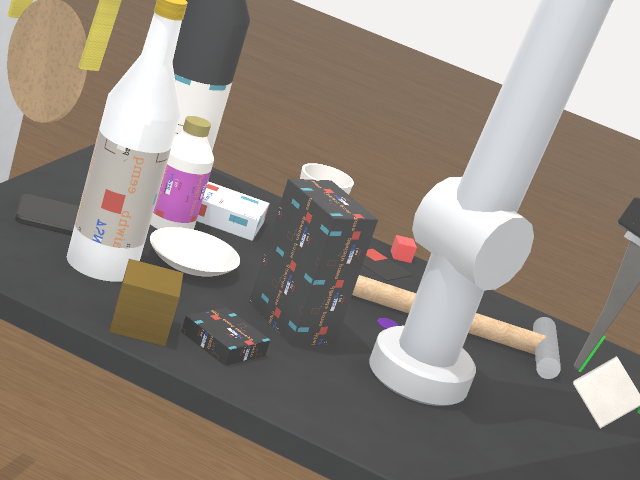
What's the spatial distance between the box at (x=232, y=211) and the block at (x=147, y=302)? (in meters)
Approximately 0.33 m.
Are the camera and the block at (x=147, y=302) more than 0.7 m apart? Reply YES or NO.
YES.
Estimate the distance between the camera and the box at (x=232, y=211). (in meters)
Approximately 1.68 m.
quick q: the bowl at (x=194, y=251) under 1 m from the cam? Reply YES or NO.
NO.
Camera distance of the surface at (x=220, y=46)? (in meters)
Approximately 1.65 m.
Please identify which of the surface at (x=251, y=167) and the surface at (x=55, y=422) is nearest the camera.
The surface at (x=55, y=422).
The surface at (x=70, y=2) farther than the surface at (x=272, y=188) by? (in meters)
Approximately 1.09 m.
